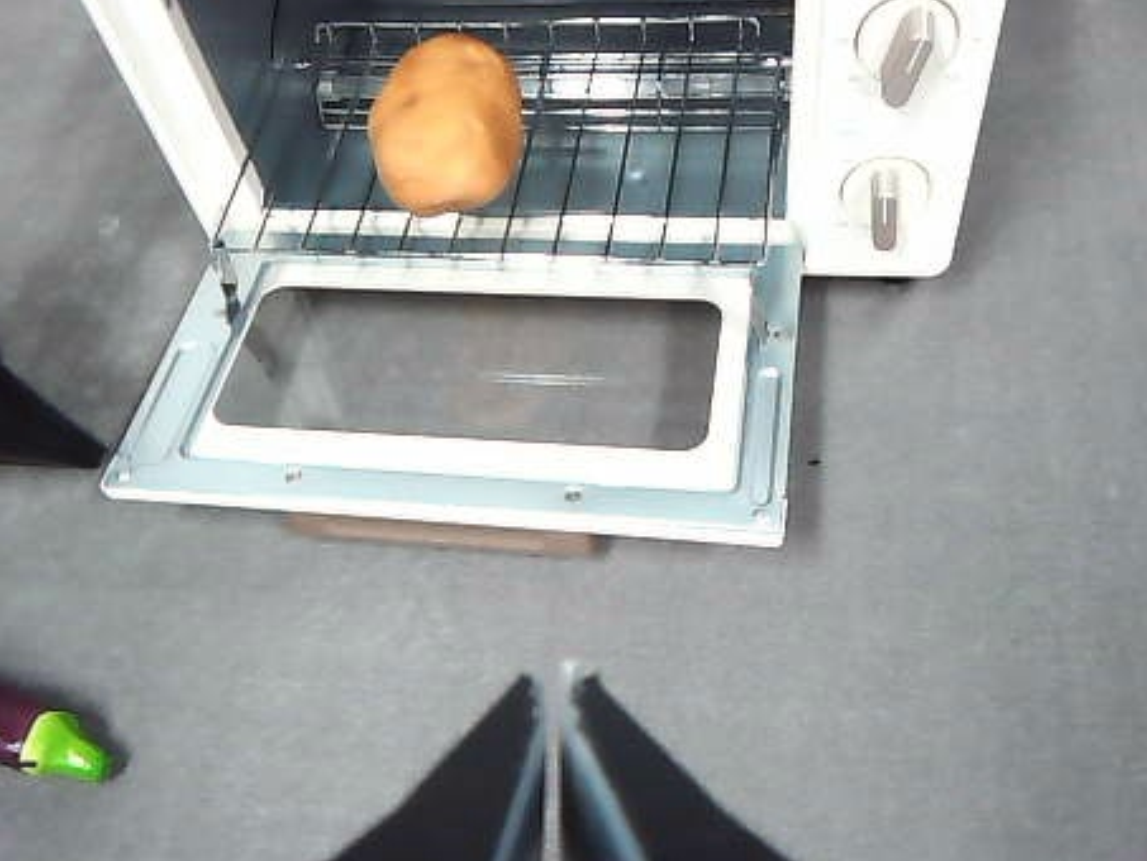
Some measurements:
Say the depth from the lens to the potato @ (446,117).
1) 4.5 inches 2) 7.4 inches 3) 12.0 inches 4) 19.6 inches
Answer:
4) 19.6 inches
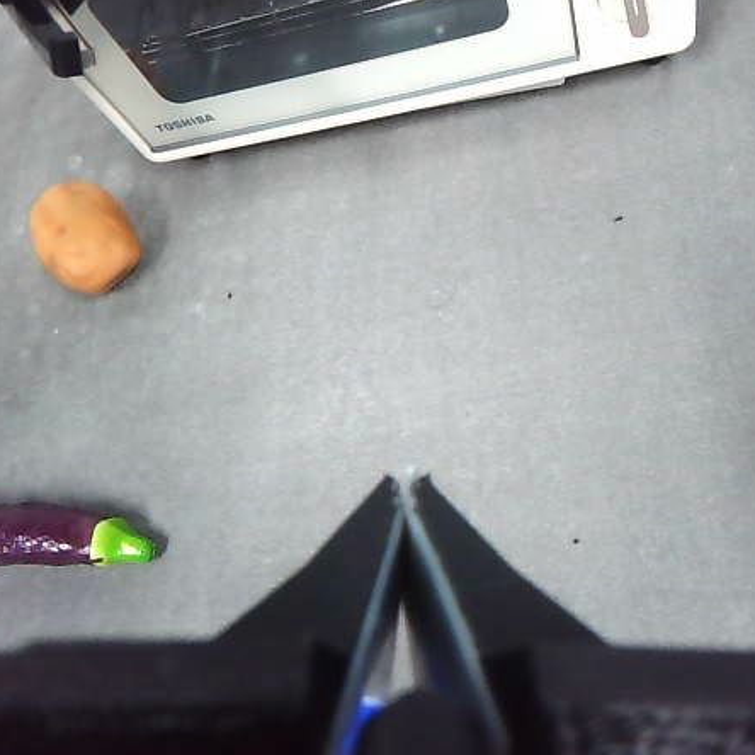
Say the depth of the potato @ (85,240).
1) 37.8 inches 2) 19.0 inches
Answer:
2) 19.0 inches
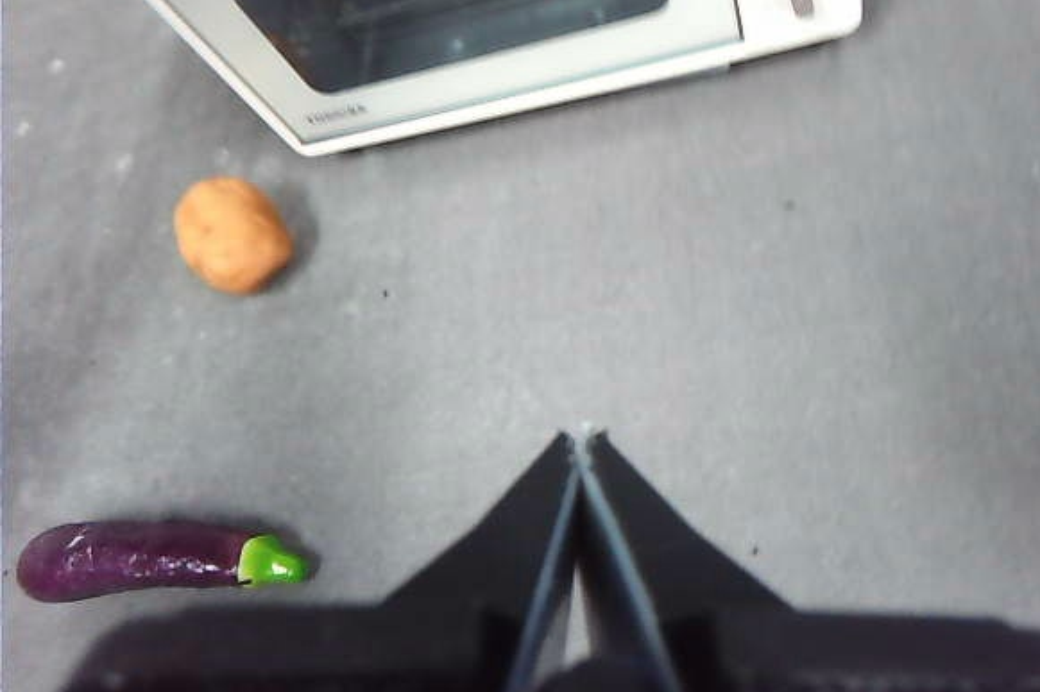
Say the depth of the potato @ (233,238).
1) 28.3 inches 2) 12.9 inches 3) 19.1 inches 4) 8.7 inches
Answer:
3) 19.1 inches
